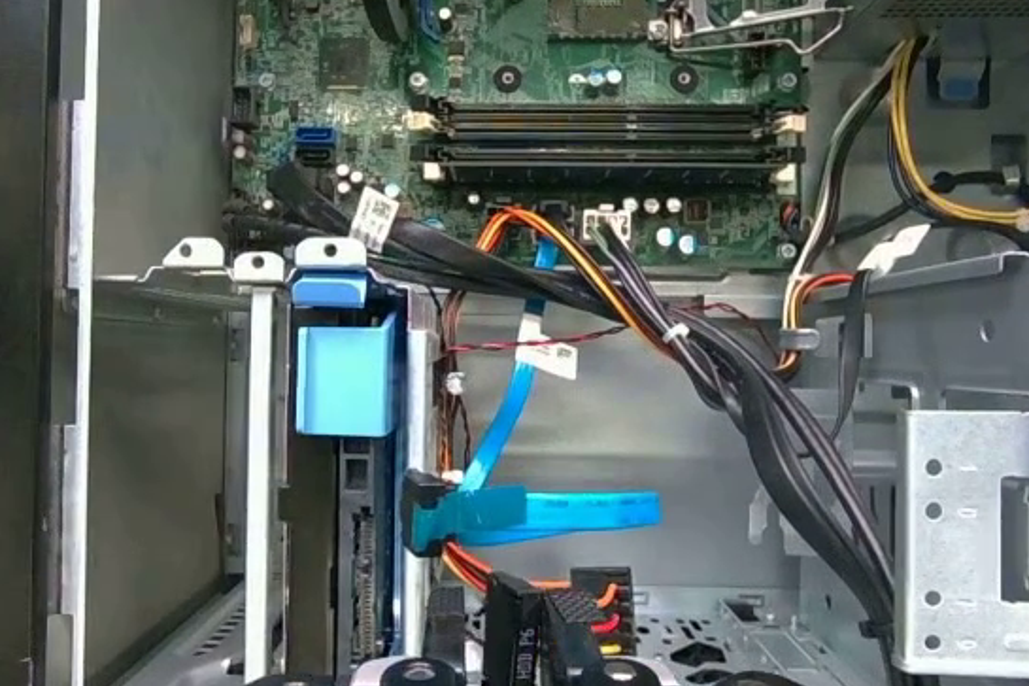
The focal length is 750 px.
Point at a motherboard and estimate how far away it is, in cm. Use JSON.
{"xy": [455, 53], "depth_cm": 32.5}
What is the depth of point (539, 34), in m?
0.324
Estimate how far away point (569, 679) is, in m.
0.115
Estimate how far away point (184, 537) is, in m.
0.285
